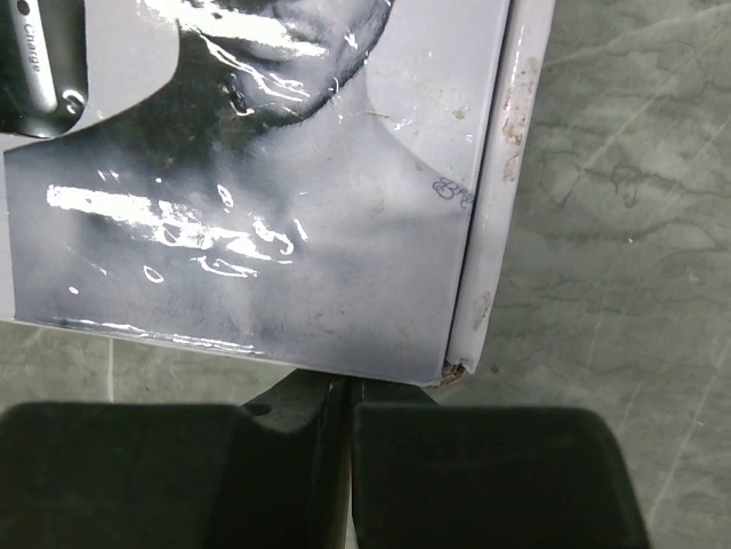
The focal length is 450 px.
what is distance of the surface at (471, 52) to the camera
Maybe 3.4 in.
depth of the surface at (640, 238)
The surface at (640, 238) sits about 5.5 in away.
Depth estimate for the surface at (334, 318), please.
Roughly 3.6 in.
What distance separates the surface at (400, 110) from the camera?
That's 3.4 in.
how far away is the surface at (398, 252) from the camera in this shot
I'd say 3.6 in.
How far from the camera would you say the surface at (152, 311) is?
3.6 in.
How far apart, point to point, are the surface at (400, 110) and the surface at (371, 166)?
0.5 in
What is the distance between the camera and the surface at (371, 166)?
Close to 3.4 in.
